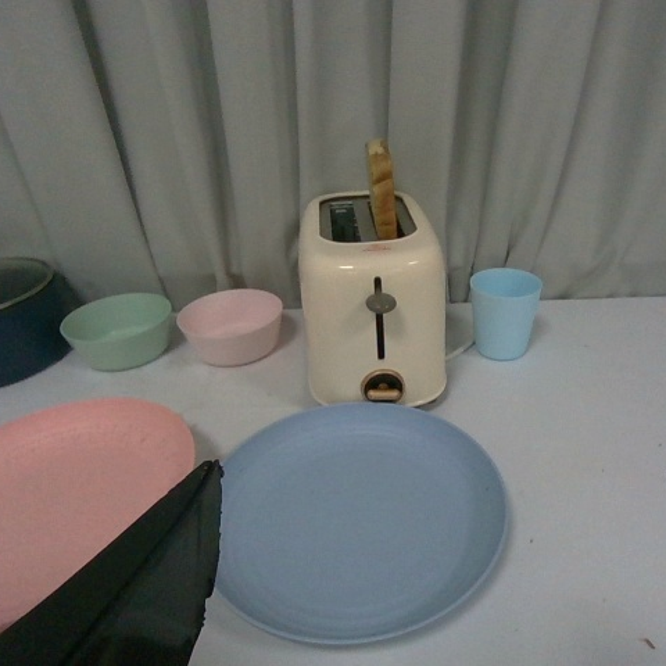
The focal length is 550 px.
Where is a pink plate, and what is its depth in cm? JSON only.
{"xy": [39, 491], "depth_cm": 45.6}
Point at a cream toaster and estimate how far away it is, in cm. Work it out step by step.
Pixel: (372, 292)
Endpoints: (301, 299), (446, 299)
Size in the image = 446 - 301 = 145 px
Real size ~ 12.9 cm
Distance from the camera = focal length * real size / size in the image = 550 * 12.9 / 145 = 48.9 cm
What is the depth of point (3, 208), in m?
0.637
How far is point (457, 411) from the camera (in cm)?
54.5
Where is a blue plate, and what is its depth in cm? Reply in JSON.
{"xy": [362, 523], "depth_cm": 41.8}
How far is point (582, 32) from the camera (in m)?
0.543
